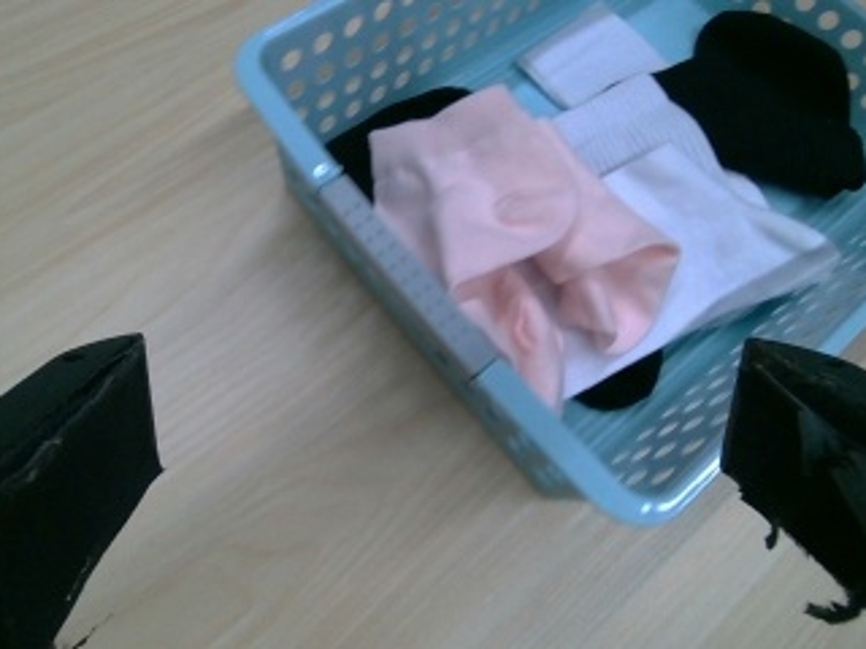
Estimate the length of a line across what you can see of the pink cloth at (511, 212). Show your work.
True size ≈ 13.0 cm
Endpoints: (428, 119), (631, 348)
Apparent size = √((631 - 428)² + (348 - 119)²) = 306 px
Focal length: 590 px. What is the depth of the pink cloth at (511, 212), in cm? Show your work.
Distance = focal length · true size / apparent size = 590 · 13.0 / 306 = 25.1 cm
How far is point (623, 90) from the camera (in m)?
0.29
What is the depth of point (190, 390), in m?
0.25
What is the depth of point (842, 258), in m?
0.26
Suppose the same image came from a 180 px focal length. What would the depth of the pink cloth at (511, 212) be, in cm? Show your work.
Distance = focal length · true size / apparent size = 180 · 13.0 / 306 = 7.6 cm
